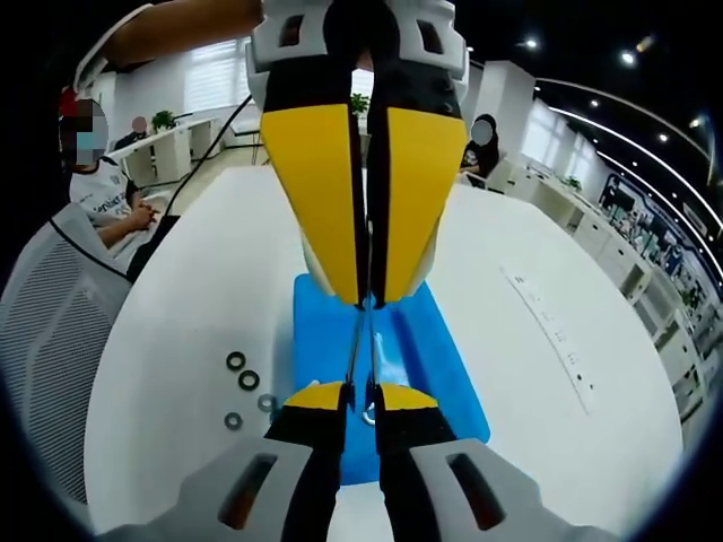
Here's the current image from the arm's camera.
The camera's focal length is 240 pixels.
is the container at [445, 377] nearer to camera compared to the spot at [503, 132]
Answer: yes
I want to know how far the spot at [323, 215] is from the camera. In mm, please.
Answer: 48
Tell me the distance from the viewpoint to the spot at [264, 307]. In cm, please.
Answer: 23.5
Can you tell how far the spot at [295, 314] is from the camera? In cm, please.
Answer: 17.9
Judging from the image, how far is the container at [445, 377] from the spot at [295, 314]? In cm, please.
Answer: 12.8
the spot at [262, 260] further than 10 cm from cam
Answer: yes
